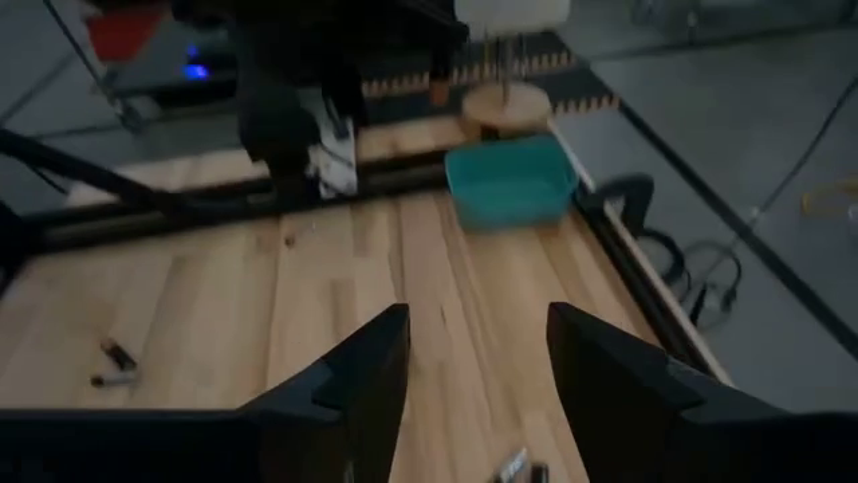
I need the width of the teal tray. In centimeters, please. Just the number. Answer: 15.9
